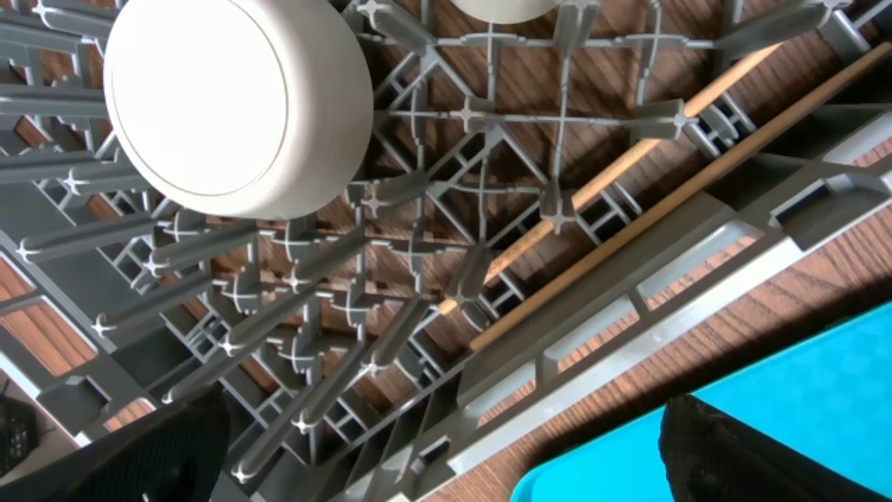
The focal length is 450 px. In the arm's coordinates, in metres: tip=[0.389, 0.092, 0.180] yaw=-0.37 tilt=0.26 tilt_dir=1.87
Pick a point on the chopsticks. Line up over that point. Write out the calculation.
Chopsticks: pixel (627, 237)
Going straight down, the gripper lands at: (496, 238)
Offset right in the image ≈ 0.070 m
Offset up in the image ≈ 0.005 m
Image right, in the arm's axes = (cos(yaw), sin(yaw)) = (cos(-0.37), sin(-0.37)) = (0.932, -0.362)
Image up, in the arm's axes = (-sin(yaw), cos(yaw)) = (0.362, 0.932)
Move = offset right × image right + offset up × image up = 0.070 × (0.932, -0.362) + 0.005 × (0.362, 0.932) = (0.067, -0.021) m
Target = tip + move = (0.389, 0.092) + (0.067, -0.021) = (0.456, 0.071) m
Distance to move = √(0.067² + (-0.021)²) = 0.070 m
Lined up to begin with (within 0.02 m)? 0.070 ≥ 0.02, so no
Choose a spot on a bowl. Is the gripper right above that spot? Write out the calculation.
Bowl: pixel (225, 103)
Going straight down, the gripper lands at: (496, 238)
Offset right in the image ≈ -0.106 m
Offset up in the image ≈ 0.068 m
Image right, in the arm's axes = (cos(yaw), sin(yaw)) = (cos(-0.37), sin(-0.37)) = (0.932, -0.362)
Image up, in the arm's axes = (-sin(yaw), cos(yaw)) = (0.362, 0.932)
Move = offset right × image right + offset up × image up = -0.106 × (0.932, -0.362) + 0.068 × (0.362, 0.932) = (-0.074, 0.102) m
Target = tip + move = (0.389, 0.092) + (-0.074, 0.102) = (0.315, 0.194) m
Distance to move = √((-0.074)² + 0.102²) = 0.126 m
Lined up (within 0.02 m)? 0.126 ≥ 0.02, so no
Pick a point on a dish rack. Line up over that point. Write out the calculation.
Dish rack: pixel (669, 321)
Going straight down, the gripper lands at: (496, 238)
Offset right in the image ≈ 0.069 m
Offset up in the image ≈ -0.009 m
Image right, in the arm's axes = (cos(yaw), sin(yaw)) = (cos(-0.37), sin(-0.37)) = (0.932, -0.362)
Image up, in the arm's axes = (-sin(yaw), cos(yaw)) = (0.362, 0.932)
Move = offset right × image right + offset up × image up = 0.069 × (0.932, -0.362) + (-0.009) × (0.362, 0.932) = (0.061, -0.033) m
Target = tip + move = (0.389, 0.092) + (0.061, -0.033) = (0.450, 0.059) m
Distance to move = √(0.061² + (-0.033)²) = 0.069 m
Lined up to begin with (within 0.02 m)? 0.069 ≥ 0.02, so no
